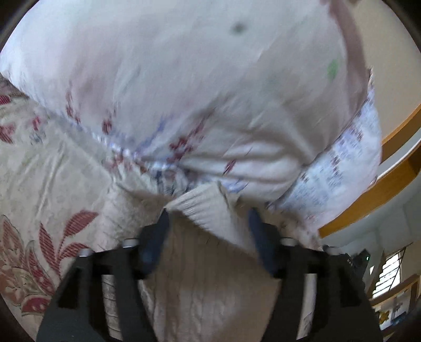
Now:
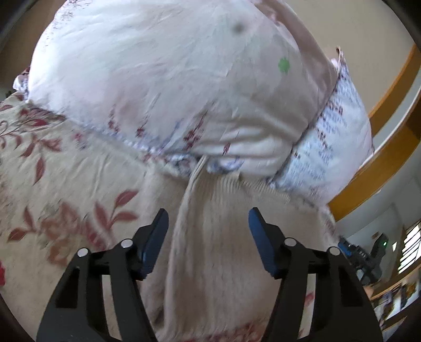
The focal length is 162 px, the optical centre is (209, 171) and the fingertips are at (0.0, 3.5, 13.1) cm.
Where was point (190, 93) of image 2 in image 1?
[192, 75]
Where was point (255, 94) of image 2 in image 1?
[291, 99]
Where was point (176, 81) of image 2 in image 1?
[172, 51]
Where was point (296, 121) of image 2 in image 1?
[320, 143]
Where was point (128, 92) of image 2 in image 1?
[91, 61]
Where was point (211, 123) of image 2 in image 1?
[216, 129]
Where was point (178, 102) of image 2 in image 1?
[168, 88]
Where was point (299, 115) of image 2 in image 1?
[326, 136]
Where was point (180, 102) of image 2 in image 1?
[173, 88]
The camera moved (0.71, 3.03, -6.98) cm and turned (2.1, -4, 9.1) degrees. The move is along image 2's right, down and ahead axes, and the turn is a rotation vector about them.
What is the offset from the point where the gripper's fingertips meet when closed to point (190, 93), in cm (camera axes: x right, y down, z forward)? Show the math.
In image 1: (192, 75)
Lens distortion: too large to triangulate
Depth by eye ~ 15.8 cm
Right of the camera ~ -2.0 cm
Down from the camera ~ -8.4 cm
Offset = (right, down, depth) - fingertips = (-2.0, -8.4, 15.8) - (0.0, 3.5, 13.1) = (-2.0, -11.9, 2.7) cm
Would closing now pinch that exact spot? no
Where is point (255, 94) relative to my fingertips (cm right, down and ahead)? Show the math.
In image 1: (291, 99)
Lens distortion: too large to triangulate
Depth by eye ~ 17.6 cm
Right of the camera ~ 5.6 cm
Down from the camera ~ -9.4 cm
Offset = (right, down, depth) - fingertips = (5.6, -9.4, 17.6) - (0.0, 3.5, 13.1) = (5.6, -12.9, 4.5) cm
Would closing now pinch that exact spot? no
